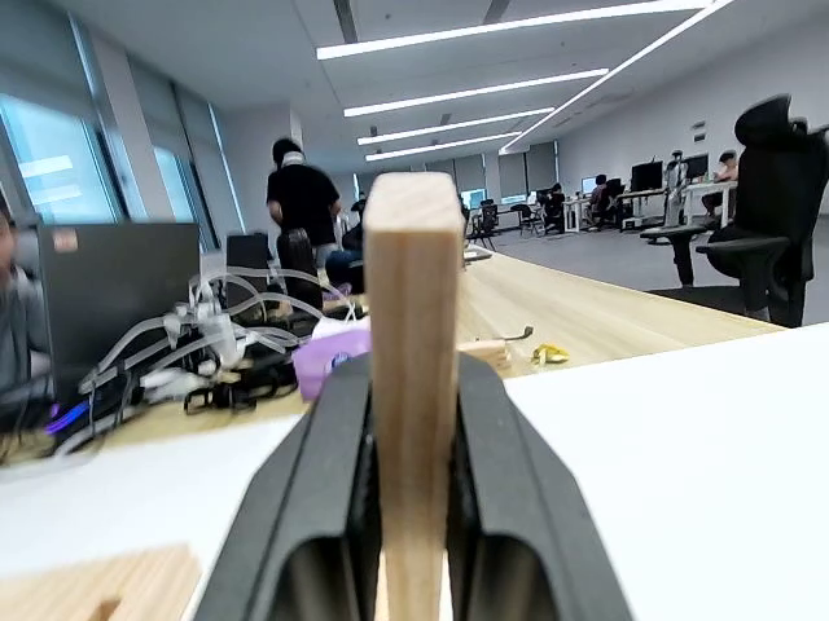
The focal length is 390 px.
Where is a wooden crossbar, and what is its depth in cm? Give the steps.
Position in the image: (411, 388)
Opposite edges: (373, 397), (456, 397)
Apparent size = 456 - 373 = 83 px
Actual size ≈ 1.4 cm
Distance = focal length · actual size / apparent size = 390 · 1.4 / 83 = 6.6 cm
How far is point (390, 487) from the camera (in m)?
0.071
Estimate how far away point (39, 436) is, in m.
0.491
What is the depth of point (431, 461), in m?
0.069
